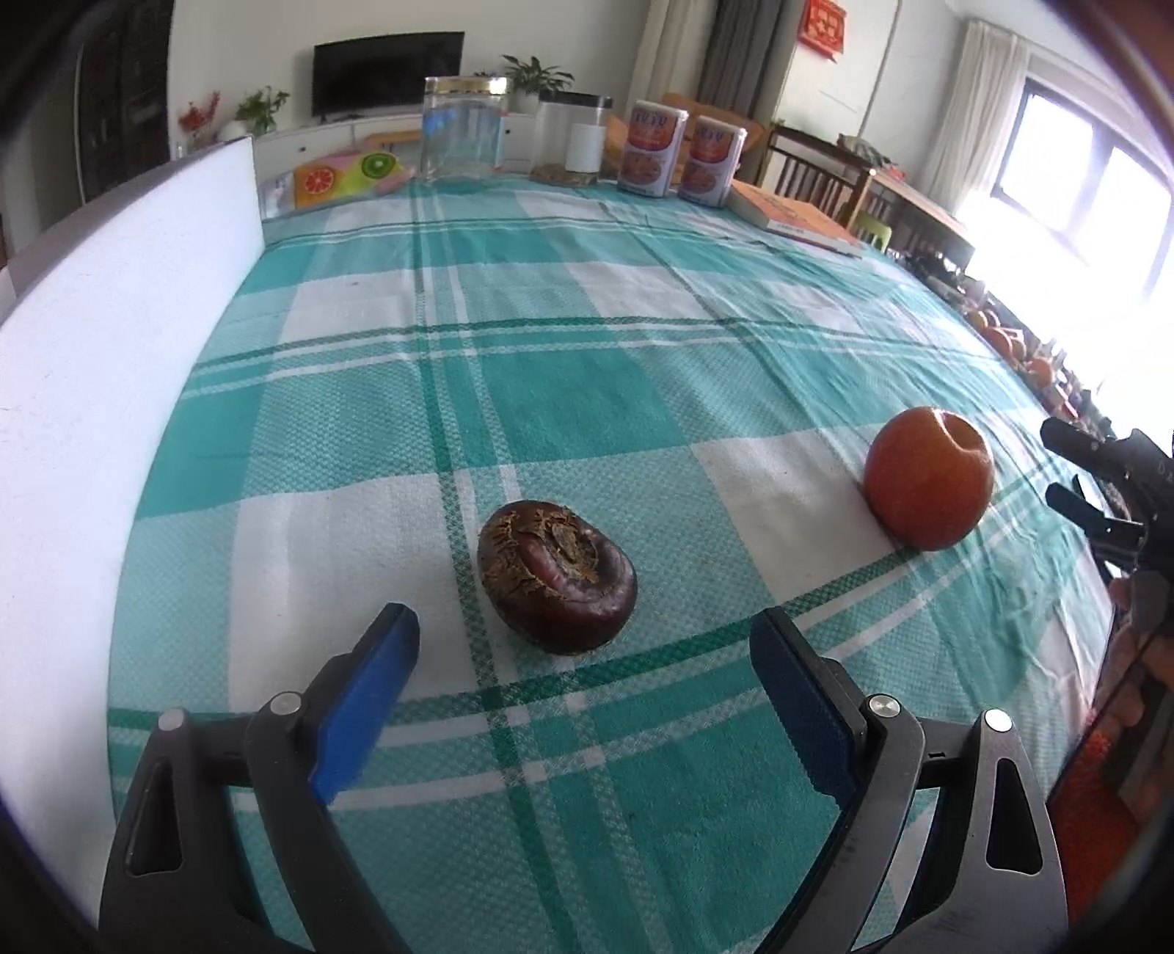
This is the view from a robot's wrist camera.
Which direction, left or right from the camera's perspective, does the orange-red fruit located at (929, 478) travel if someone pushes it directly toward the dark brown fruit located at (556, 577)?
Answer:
left
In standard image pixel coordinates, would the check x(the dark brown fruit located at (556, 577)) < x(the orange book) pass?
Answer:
yes
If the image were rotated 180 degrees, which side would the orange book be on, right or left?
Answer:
left
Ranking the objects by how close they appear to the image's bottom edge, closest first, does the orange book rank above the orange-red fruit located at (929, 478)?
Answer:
no
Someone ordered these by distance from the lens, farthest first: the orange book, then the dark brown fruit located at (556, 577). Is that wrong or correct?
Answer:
correct
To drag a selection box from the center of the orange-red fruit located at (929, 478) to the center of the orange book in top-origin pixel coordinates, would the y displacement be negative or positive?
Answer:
negative
